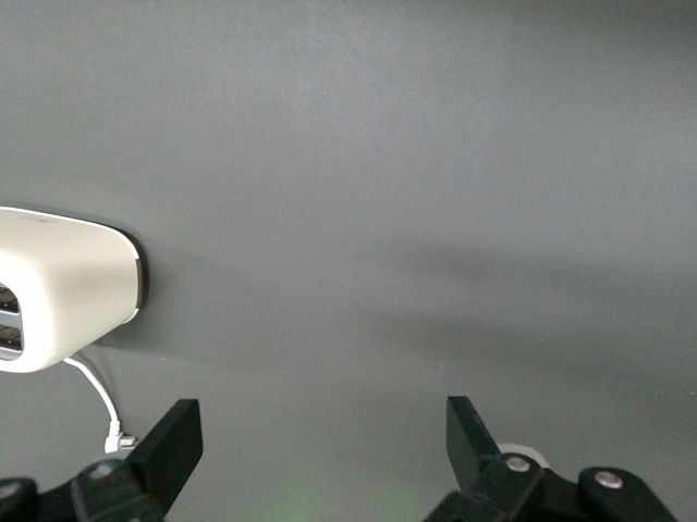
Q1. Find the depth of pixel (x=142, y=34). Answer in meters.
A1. Approximately 0.473 meters

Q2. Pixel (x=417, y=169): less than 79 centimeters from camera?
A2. Yes

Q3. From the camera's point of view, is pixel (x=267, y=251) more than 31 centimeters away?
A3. Yes

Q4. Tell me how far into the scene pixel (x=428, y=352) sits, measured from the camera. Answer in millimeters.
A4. Approximately 533 millimeters

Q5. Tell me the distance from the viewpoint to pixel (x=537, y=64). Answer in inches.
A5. Approximately 16.9 inches

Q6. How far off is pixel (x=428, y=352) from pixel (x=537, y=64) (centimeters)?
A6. Approximately 34.6 centimeters

